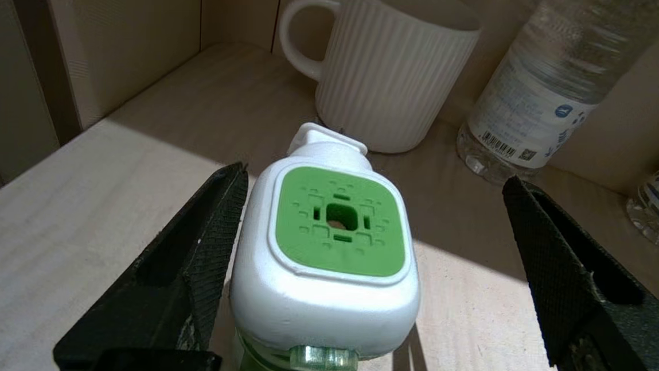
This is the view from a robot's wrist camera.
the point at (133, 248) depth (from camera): 7.0 in
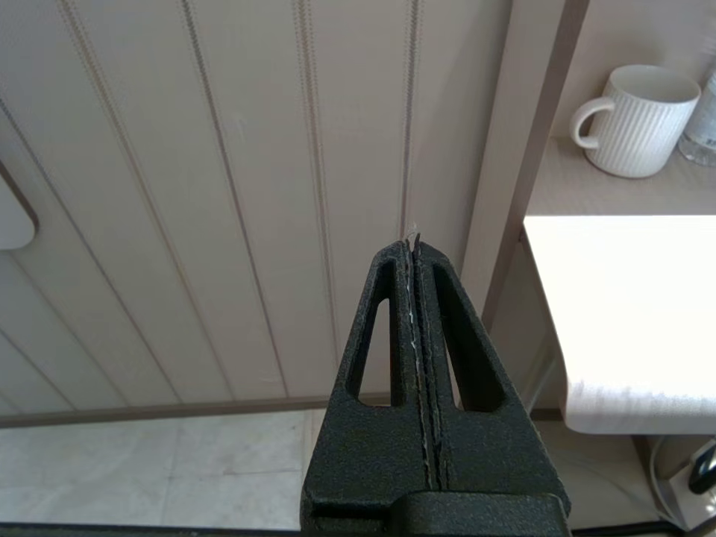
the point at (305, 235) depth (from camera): 30.5 in
